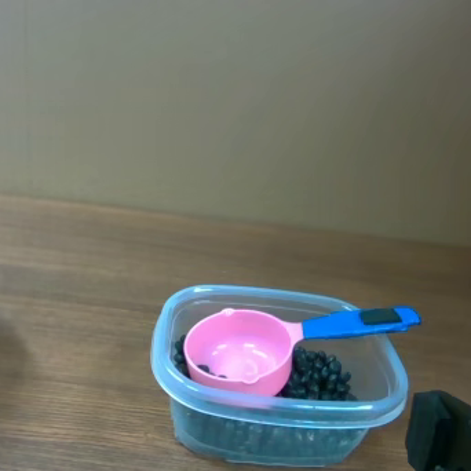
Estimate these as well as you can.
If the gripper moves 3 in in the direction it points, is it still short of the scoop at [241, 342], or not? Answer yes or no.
Yes
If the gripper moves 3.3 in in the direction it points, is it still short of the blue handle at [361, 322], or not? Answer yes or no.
Yes
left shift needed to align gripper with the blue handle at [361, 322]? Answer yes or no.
No
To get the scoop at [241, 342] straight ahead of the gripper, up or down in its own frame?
Down
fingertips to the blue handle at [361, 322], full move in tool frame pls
Right 4.1 in, then down 4.0 in, then forward 7.2 in
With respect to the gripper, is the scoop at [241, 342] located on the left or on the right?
Right
